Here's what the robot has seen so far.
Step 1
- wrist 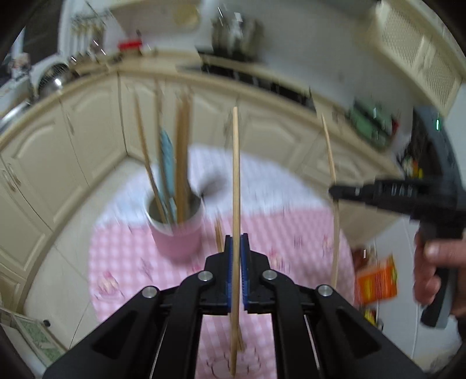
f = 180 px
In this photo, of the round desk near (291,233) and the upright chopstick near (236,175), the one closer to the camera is the upright chopstick.
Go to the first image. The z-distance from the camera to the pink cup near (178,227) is 191 mm.
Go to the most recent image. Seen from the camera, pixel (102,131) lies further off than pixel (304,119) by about 192 mm.
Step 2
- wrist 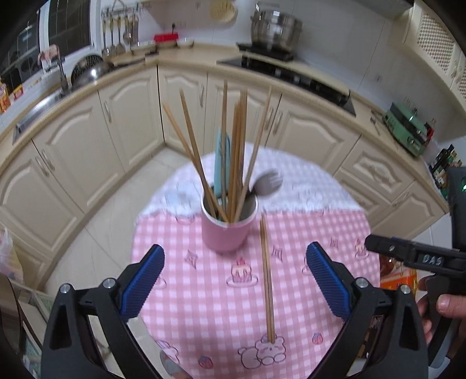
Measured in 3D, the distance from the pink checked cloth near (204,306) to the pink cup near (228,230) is 142 mm.
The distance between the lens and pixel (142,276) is 79 mm.
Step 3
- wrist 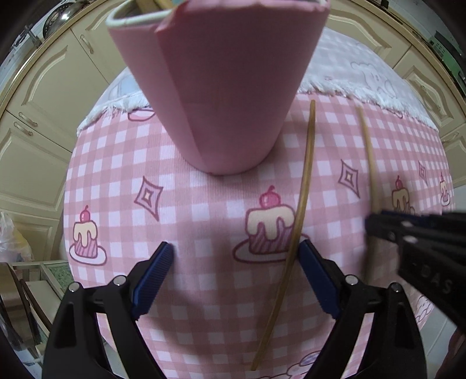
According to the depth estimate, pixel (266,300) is 109 mm from the camera.
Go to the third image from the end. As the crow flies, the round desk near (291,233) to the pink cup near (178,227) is 253 mm.
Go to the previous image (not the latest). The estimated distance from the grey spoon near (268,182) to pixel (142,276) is 194 mm.
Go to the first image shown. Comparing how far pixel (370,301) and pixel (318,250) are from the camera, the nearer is pixel (318,250).
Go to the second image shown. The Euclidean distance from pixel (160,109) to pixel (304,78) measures 983 mm.
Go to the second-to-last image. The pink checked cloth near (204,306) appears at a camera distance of 250 mm.
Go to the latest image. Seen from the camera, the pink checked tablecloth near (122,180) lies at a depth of 124 mm.
